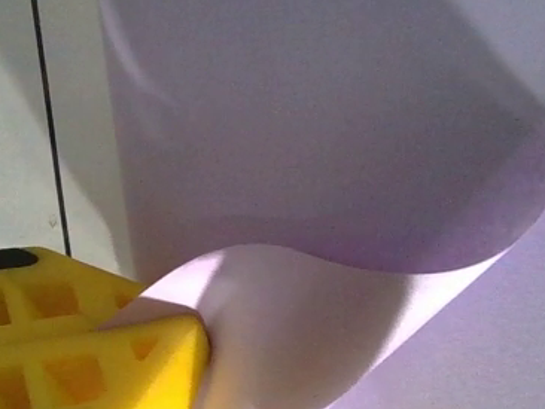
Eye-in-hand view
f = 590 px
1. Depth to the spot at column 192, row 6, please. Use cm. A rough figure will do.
~11 cm
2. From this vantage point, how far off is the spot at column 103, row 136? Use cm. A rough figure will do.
~14 cm
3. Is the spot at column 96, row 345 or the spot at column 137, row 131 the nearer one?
the spot at column 96, row 345
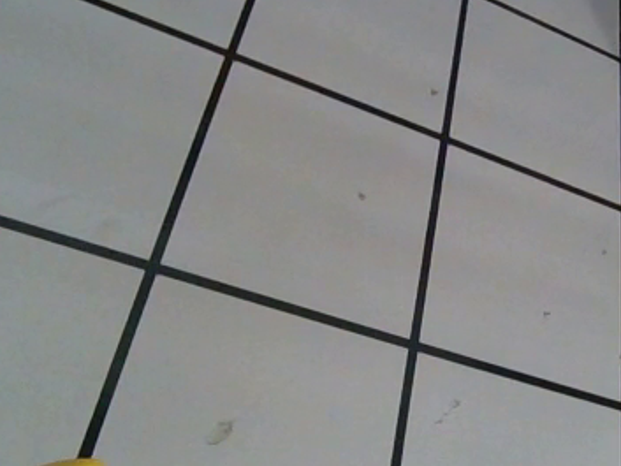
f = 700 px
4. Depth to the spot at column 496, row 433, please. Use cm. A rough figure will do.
~26 cm
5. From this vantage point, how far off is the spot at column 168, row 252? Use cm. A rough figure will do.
~25 cm
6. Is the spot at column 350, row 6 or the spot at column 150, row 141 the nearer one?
the spot at column 150, row 141
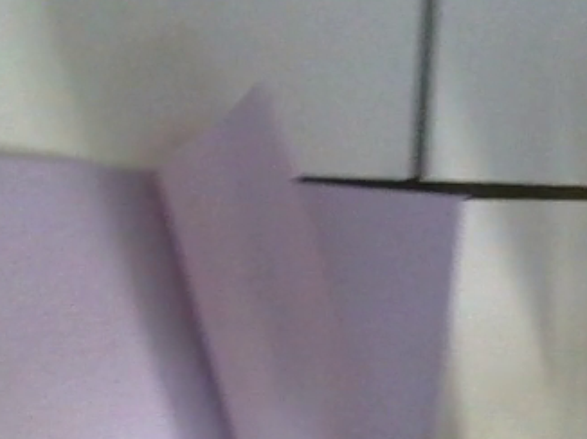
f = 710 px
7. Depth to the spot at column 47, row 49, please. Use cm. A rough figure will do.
~10 cm
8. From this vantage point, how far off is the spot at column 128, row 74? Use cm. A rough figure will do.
~11 cm
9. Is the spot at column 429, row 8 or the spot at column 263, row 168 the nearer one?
the spot at column 263, row 168
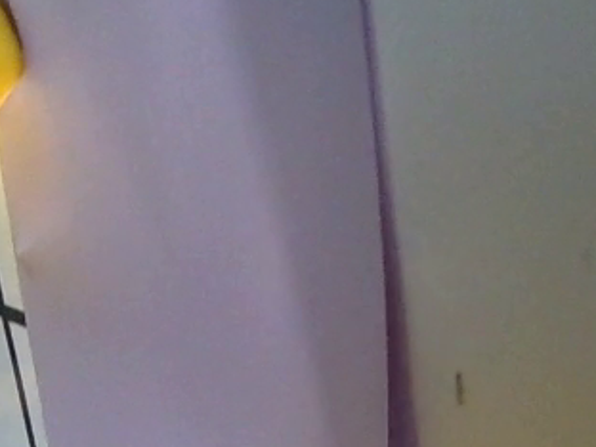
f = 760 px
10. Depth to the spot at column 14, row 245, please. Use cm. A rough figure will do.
~16 cm
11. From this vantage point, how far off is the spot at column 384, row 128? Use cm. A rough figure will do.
~8 cm
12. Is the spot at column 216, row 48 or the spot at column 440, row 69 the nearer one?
the spot at column 440, row 69
